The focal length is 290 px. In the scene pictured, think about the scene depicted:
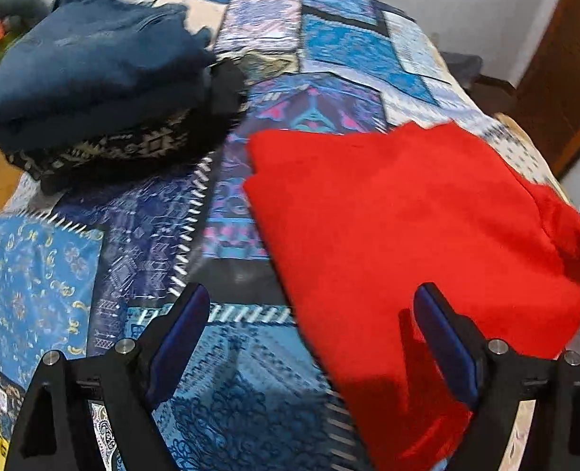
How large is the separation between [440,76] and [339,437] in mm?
670

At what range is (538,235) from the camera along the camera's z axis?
0.144 metres

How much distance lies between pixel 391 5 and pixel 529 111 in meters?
1.235

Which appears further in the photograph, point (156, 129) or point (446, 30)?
point (446, 30)

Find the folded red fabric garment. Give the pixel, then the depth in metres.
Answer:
(411, 226), 0.167 metres

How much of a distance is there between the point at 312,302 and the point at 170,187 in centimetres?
19.3

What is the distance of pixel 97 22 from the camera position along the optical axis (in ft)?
0.720

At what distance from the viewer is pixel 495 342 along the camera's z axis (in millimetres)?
69

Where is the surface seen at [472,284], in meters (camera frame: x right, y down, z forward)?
(0.100, 0.030, 0.138)

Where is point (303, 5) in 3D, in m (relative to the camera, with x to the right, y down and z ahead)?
(0.019, -0.504, 0.494)

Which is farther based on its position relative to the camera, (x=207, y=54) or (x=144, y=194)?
(x=144, y=194)

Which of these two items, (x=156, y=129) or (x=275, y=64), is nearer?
(x=156, y=129)

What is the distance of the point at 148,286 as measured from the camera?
22.7 cm

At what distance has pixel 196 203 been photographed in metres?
0.255

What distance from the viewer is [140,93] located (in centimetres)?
19.5

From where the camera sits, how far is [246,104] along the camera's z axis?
328mm

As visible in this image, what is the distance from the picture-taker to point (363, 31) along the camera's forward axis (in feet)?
1.711

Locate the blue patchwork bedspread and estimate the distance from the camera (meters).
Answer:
(339,46), 0.489 meters

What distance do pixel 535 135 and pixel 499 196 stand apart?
1.975 m
